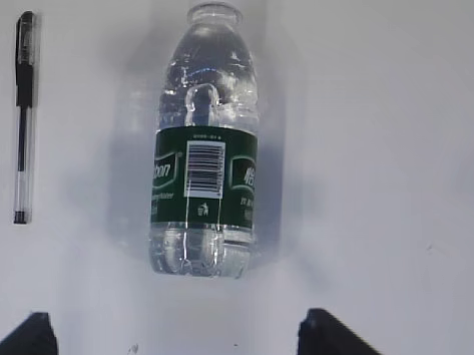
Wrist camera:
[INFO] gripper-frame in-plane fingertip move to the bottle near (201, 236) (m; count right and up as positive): 0.018, -0.043
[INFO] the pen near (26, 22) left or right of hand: left
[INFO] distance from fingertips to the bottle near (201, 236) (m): 0.144
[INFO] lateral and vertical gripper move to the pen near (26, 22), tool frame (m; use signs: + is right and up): -0.098, 0.057
